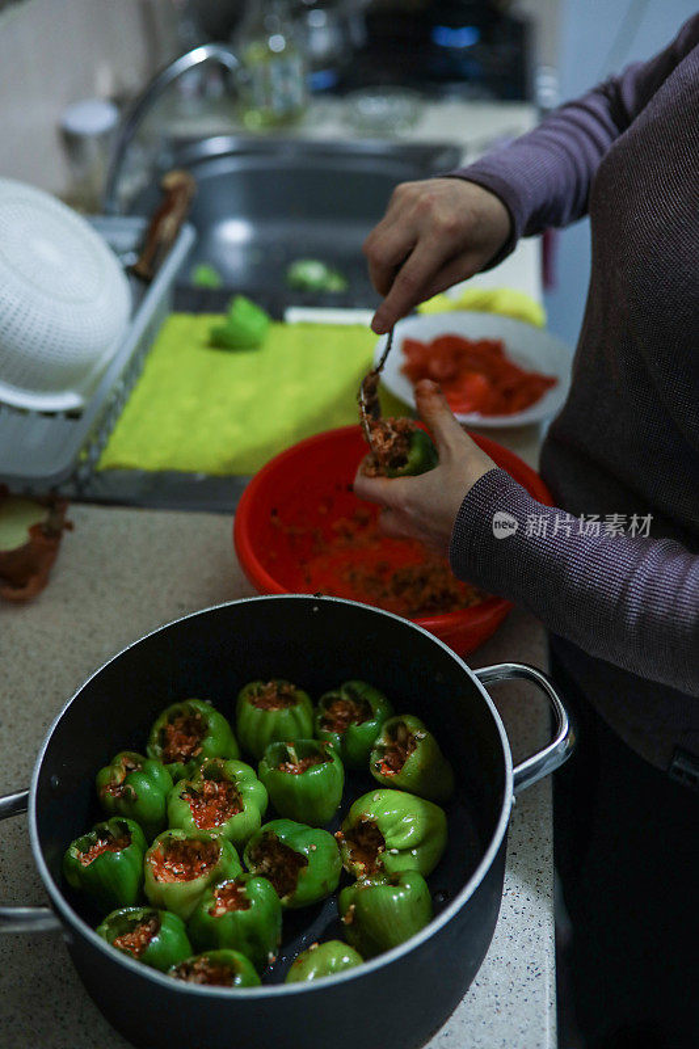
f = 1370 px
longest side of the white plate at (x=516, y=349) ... 22 cm
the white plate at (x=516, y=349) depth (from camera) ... 154 cm
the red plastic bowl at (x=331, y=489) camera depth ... 135 cm
